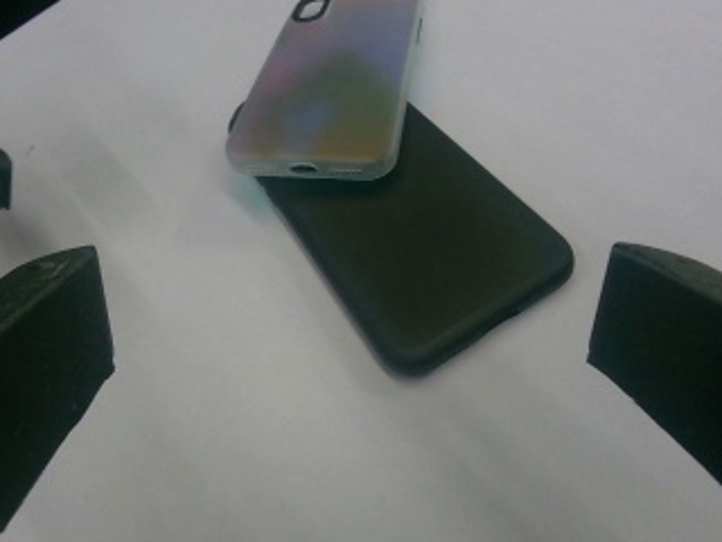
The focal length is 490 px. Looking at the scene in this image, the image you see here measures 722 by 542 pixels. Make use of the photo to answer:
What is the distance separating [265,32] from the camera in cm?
29.3

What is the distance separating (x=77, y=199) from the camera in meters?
0.250

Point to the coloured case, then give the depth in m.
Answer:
[335, 86], 0.224 m

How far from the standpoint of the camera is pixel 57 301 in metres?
0.066

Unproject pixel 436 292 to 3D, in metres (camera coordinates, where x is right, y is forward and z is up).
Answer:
(0.026, 0.175, -0.007)

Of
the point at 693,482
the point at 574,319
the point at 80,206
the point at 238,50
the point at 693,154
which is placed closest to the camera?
the point at 693,482

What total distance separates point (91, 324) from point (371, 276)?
12.0cm

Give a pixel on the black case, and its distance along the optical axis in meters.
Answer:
(423, 265), 0.181 meters

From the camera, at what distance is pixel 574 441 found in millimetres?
152

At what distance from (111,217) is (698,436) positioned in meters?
0.244

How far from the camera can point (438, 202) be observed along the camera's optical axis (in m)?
0.194

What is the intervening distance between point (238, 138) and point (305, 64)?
58mm

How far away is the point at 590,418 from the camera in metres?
0.155

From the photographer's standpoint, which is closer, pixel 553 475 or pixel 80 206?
pixel 553 475

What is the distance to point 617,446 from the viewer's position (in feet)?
0.491

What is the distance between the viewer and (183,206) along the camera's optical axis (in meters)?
0.232

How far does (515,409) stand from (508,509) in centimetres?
2.9

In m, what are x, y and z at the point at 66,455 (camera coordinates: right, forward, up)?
(-0.113, 0.177, -0.071)

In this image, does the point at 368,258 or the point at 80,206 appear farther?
the point at 80,206
